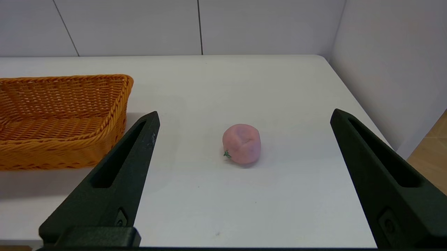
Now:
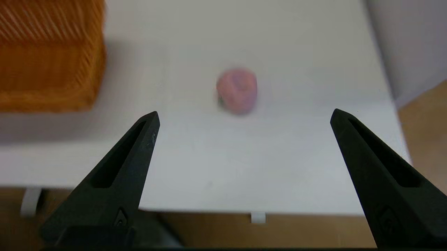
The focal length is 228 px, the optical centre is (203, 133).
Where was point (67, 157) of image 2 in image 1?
hidden
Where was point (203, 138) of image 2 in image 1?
[210, 193]
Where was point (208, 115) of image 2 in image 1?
[214, 169]
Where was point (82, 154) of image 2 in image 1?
hidden
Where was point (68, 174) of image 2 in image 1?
hidden
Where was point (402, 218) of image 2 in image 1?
on the gripper
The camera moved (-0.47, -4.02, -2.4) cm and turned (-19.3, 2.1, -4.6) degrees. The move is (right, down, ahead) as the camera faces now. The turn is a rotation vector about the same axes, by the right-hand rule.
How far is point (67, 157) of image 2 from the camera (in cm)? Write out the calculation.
Same point in image 1: hidden, so can't triangulate
Depth: about 37.3 cm
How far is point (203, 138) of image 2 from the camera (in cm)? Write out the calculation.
Same point in image 1: (210, 193)
Lens distortion: small
Without the rotation = (210, 193) rotated by (19.3, -2.1, 4.6) degrees = (200, 115)
Parallax in y = 115 - 138 = -23 px
Pixels from centre = 115 - 133 = -18 px
Depth = (focal length * move down - pixels from centre * move ahead) / parallax = (228 * (-4.02) - (-18) * (-2.4)) / (-23) = (-916.56 - 43.2) / (-23) = -959.76 / (-23) = 41.7 cm
